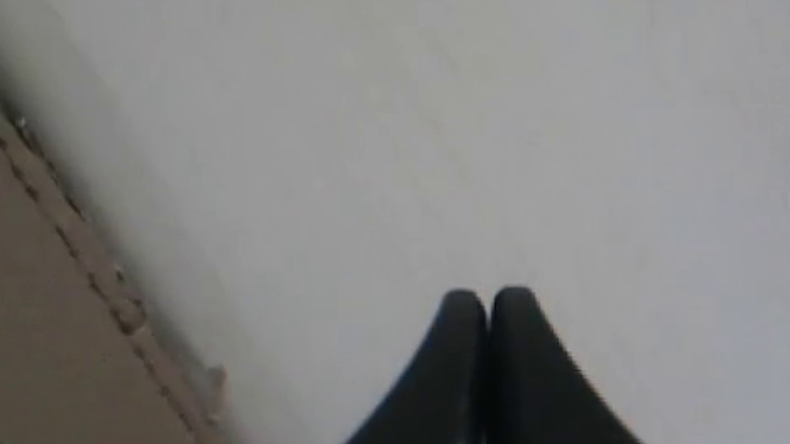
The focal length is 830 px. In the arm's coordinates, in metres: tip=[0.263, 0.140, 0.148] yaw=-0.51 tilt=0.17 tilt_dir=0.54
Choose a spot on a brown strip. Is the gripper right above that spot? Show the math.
Brown strip: at (27, 350)
Spot straight below the gripper: (448, 124)
Gap right in the picture ≈ -0.119 m
Gap up in the picture ≈ -0.057 m
Picture right, in the arm's axes = (cos(yaw), sin(yaw)) = (cos(-0.51), sin(-0.51)) = (0.873, -0.488)
Picture up, in the arm's axes = (-sin(yaw), cos(yaw)) = (0.488, 0.873)
Move = gap right · picture right + gap up · picture up = -0.119 · (0.873, -0.488) + (-0.057) · (0.488, 0.873) = (-0.132, 0.008) m
New position = tip + move = (0.263, 0.140) + (-0.132, 0.008) = (0.131, 0.148) m
Distance to move = √((-0.132)² + 0.008²) = 0.132 m
Lined up (within 0.02 m)? 0.132 ≥ 0.02, so no
